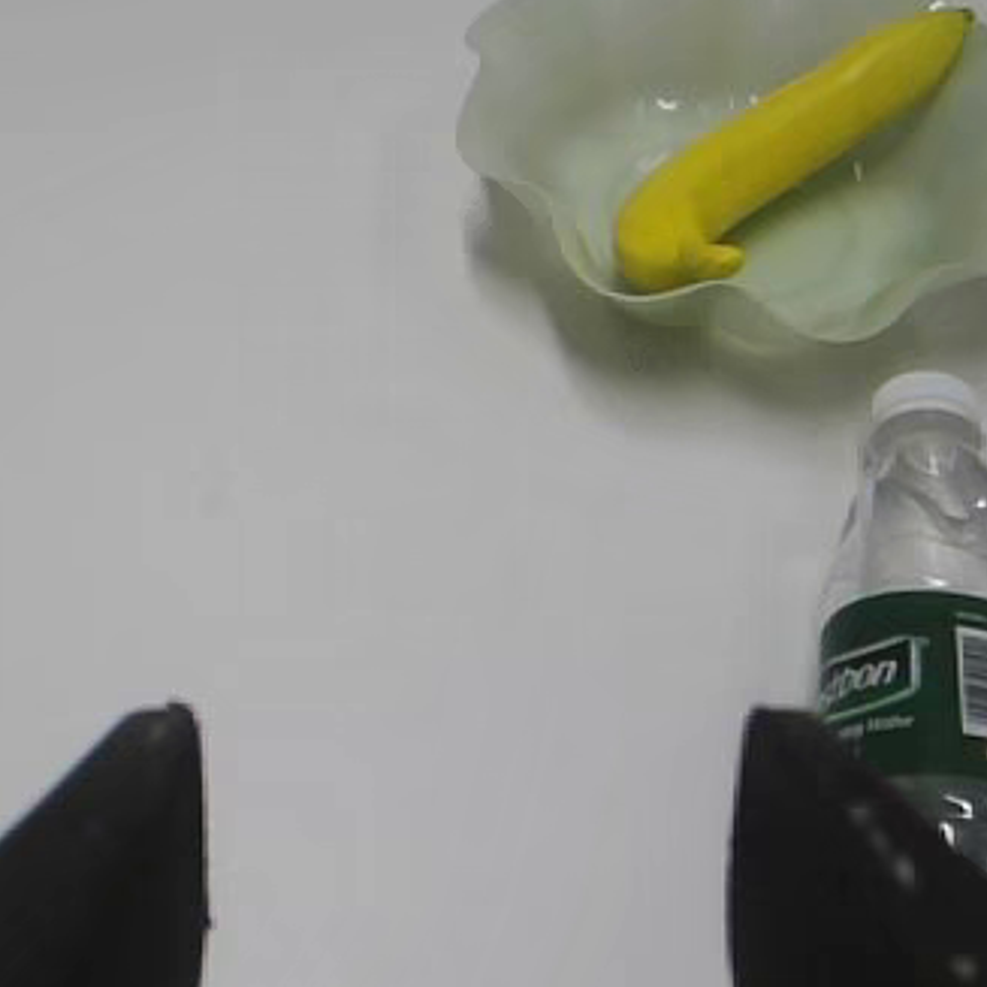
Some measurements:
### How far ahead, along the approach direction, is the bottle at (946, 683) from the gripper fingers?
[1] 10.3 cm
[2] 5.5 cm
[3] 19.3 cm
[3]

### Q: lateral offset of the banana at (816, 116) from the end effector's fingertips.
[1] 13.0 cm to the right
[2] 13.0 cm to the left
[1]

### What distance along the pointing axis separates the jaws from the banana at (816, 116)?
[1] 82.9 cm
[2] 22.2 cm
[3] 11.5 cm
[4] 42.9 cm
[4]

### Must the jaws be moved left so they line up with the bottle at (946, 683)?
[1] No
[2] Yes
[1]

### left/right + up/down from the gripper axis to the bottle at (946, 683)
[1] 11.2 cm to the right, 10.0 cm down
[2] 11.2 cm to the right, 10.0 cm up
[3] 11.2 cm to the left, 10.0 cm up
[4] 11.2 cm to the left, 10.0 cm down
[1]

